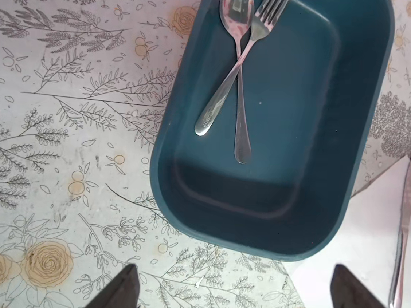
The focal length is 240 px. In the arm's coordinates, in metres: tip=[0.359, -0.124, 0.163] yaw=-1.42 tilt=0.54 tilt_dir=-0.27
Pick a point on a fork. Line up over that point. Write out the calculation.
Fork: at (223, 91)
Spot straight below the gripper: (197, 199)
Offset right in the image ≈ 0.025 m
Offset up in the image ≈ 0.097 m
Image right, in the arm's axes = (cos(yaw), sin(yaw)) = (cos(-1.42), sin(-1.42)) = (0.150, -0.989)
Image up, in the arm's axes = (-sin(yaw), cos(yaw)) = (0.989, 0.150)
Move = offset right × image right + offset up × image up = 0.025 × (0.150, -0.989) + 0.097 × (0.989, 0.150) = (0.100, -0.010) m
Target = tip + move = (0.359, -0.124) + (0.100, -0.010) = (0.459, -0.134) m
Distance to move = √(0.100² + (-0.010)²) = 0.100 m
Lined up to begin with (within 0.02 m)? 0.100 ≥ 0.02, so no
